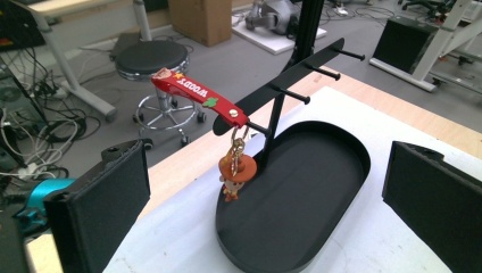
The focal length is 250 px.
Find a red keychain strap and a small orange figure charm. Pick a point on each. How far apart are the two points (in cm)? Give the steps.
Red keychain strap: at (199, 98), depth ≈ 23.2 cm
Small orange figure charm: at (237, 171), depth ≈ 26.0 cm
Gap across the image ≈ 8.0 cm
Depth gap = 26.0 − 23.2 = 2.8 cm
Total distance = √(gap across the image² + depth gap²) = √(8.0² + 2.8²) = 8.5 cm
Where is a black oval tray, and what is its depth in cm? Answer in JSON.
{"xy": [317, 239], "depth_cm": 33.5}
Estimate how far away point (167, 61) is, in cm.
104.6
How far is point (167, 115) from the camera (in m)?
1.305
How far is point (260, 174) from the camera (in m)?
0.410
